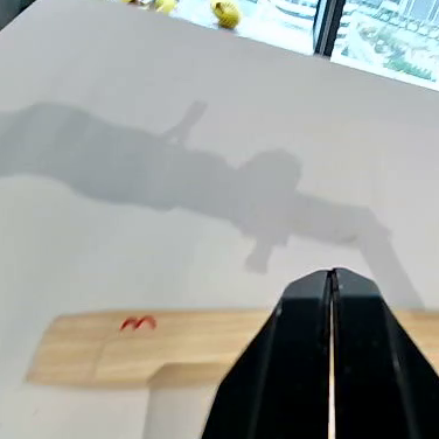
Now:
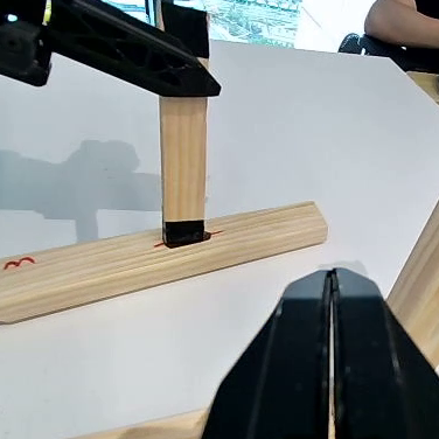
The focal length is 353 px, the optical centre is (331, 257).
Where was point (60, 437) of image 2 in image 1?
out of view
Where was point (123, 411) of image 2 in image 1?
out of view
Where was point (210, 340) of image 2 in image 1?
out of view
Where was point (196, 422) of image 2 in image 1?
out of view
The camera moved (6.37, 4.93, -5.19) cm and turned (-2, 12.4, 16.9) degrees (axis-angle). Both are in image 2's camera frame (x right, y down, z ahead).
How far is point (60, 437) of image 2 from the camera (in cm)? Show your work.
In image 1: out of view, so can't triangulate
Depth ~ 17.4 cm
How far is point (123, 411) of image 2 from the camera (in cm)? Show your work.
In image 1: out of view, so can't triangulate
Depth ~ 18.8 cm
